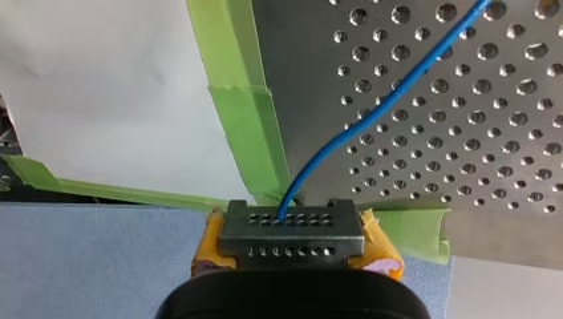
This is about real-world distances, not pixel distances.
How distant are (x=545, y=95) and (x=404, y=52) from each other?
0.073 m

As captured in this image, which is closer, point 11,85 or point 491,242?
point 491,242

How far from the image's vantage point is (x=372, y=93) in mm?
231

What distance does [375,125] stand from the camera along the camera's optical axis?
248 millimetres

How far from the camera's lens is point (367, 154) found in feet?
0.880

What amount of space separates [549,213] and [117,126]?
1.072ft

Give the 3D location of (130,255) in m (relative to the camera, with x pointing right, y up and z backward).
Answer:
(-0.178, -0.099, -0.467)

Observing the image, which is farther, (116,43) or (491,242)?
(491,242)

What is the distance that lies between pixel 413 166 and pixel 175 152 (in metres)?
0.191

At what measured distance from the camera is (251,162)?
31.2 centimetres

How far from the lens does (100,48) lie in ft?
0.915

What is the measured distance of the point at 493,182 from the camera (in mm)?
253

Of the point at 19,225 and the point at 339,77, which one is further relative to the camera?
the point at 19,225

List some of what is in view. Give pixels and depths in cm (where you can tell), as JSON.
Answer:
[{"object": "perforated table", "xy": [480, 152], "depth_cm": 23.9}, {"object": "thin blue cable", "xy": [396, 96]}]

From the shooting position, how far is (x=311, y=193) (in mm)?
317

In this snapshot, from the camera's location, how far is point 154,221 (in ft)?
1.420

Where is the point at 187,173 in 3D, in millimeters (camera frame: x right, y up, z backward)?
(-85, -2, -355)

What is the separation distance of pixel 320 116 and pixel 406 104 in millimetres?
54
